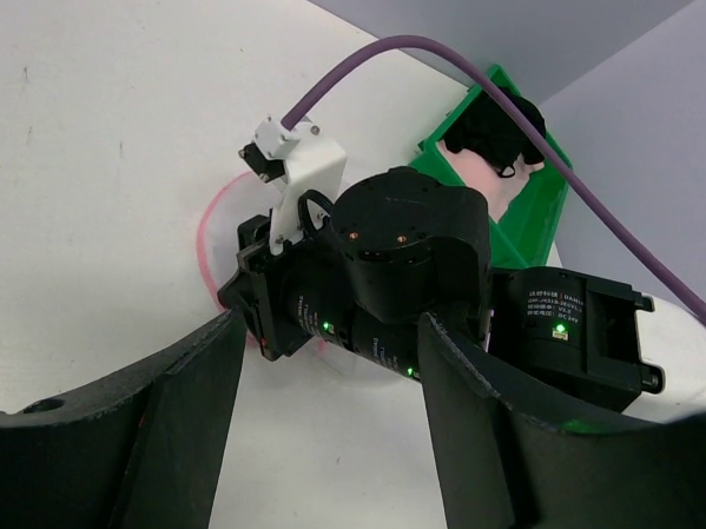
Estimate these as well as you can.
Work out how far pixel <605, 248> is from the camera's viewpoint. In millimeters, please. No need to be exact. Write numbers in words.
Eight hundred thirteen millimetres
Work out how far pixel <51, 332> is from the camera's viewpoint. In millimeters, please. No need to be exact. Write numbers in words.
Three hundred seven millimetres
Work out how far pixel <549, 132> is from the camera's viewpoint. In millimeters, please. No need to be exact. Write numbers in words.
Nine hundred twenty-two millimetres
